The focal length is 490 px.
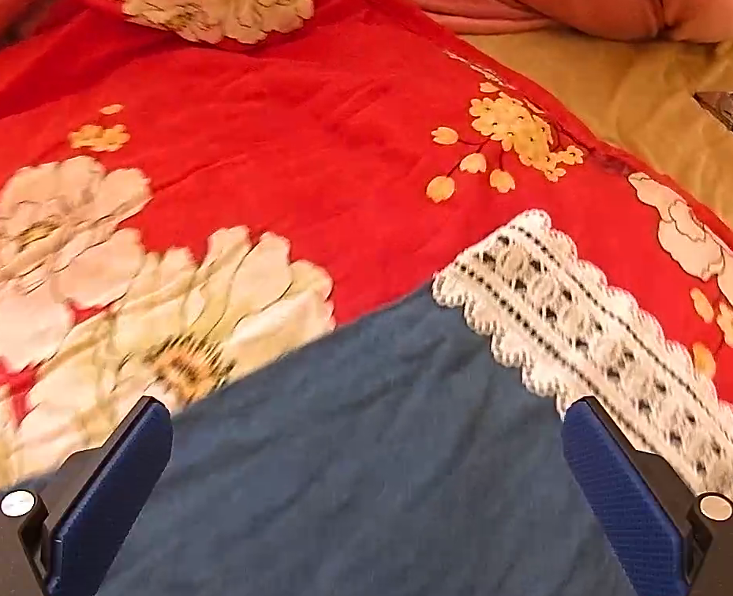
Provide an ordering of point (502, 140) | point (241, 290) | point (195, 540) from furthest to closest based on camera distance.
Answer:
point (502, 140) → point (241, 290) → point (195, 540)

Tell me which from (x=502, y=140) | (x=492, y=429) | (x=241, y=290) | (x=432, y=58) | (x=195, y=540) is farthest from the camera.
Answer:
(x=432, y=58)

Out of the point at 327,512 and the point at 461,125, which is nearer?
the point at 327,512

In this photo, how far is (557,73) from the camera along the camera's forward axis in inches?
14.79

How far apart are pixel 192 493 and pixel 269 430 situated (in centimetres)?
3.8

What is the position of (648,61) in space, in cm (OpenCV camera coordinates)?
(29.7, -24.3, 40.2)

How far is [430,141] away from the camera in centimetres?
28.7

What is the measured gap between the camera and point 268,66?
1.079 feet

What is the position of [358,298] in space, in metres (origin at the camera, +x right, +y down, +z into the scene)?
(-0.004, 0.000, 0.228)

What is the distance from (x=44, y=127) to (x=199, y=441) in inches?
11.67

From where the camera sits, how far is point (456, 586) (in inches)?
5.51

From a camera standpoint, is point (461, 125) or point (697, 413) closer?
point (697, 413)

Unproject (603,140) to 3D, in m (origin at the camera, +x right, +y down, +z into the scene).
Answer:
(0.177, -0.116, 0.319)

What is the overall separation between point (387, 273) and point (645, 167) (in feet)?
0.663

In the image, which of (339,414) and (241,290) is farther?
(241,290)

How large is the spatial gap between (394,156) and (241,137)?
3.96 inches

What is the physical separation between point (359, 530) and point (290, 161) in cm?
21.3

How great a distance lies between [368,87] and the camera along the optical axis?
315mm

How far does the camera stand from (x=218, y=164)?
281 mm

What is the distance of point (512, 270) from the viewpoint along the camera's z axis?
0.207 m

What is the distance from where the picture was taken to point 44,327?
0.210m

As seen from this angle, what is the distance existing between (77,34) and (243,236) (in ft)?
0.915

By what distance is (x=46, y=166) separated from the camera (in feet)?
0.910
